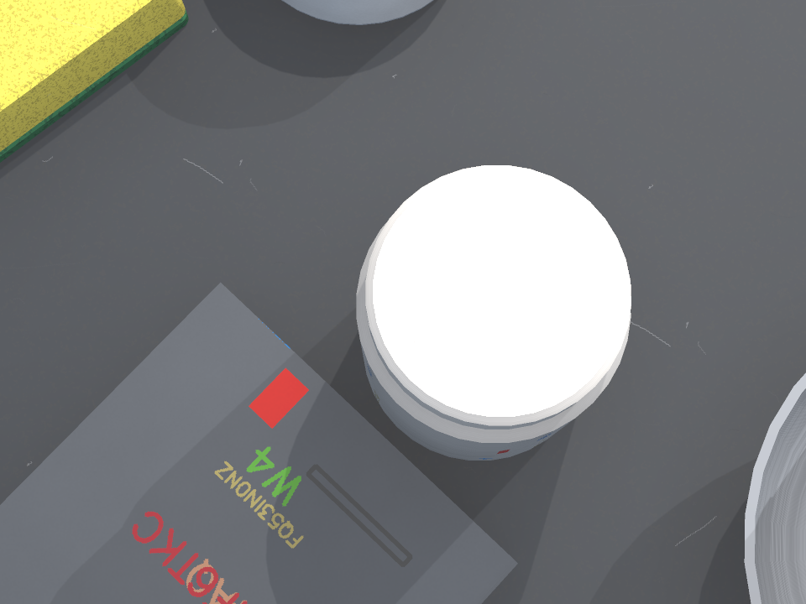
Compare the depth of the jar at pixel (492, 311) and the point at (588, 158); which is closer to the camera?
The jar at pixel (492, 311)
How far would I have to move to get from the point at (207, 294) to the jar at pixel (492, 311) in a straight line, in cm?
~13.1 centimetres
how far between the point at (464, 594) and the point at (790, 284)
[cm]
~15.0 centimetres
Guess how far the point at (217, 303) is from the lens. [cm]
~41.4 centimetres
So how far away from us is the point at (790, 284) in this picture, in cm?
~43.4 centimetres
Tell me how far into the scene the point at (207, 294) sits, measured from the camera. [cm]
~43.3 centimetres
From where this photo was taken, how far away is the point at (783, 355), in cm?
~42.9 centimetres
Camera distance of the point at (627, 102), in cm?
~44.6 centimetres
